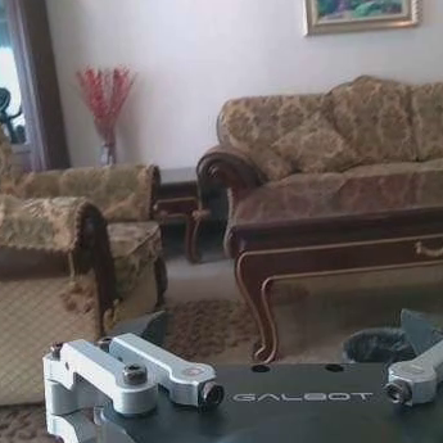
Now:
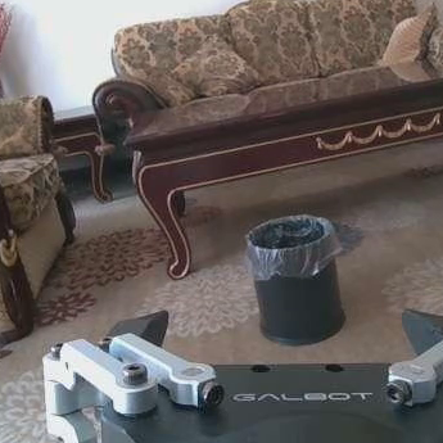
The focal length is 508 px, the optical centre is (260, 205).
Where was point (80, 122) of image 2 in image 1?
[182, 187]
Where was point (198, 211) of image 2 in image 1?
[285, 288]
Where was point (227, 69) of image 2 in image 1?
[326, 147]
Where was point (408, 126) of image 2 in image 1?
out of view
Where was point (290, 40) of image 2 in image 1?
[391, 123]
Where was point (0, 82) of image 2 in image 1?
[115, 139]
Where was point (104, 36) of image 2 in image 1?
[212, 104]
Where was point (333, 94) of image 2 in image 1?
[434, 198]
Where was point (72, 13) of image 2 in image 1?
[186, 82]
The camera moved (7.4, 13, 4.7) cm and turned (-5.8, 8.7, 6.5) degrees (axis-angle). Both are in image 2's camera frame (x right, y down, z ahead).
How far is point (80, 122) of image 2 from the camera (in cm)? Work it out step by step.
Match in image 1: (182, 187)
Lens distortion: small
With the camera's turn undone = (182, 187) rotated by (5.8, -8.7, -6.5) degrees = (95, 147)
Shift in y = 147 − 122 = 25 px
Pixels from centre = 147 − 205 = -58 px
Depth = (focal length × move down − pixels from centre × move ahead) ÷ shift = (508 × 13 − (-58) × 4.7) ÷ 25 = (6604 − (-272.6)) ÷ 25 = 6876.6 ÷ 25 = 275.1 cm
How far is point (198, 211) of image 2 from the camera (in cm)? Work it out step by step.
Match in image 1: (285, 288)
Lens distortion: small
With the camera's turn undone = (285, 288) rotated by (5.8, -8.7, -6.5) degrees = (214, 237)
Shift in y = 237 − 211 = 26 px
Pixels from centre = 237 − 205 = 32 px
Depth = (focal length × move down − pixels from centre × move ahead) ÷ shift = (508 × 13 − 32 × 4.7) ÷ 26 = (6604 − 150.4) ÷ 26 = 6453.6 ÷ 26 = 248.2 cm
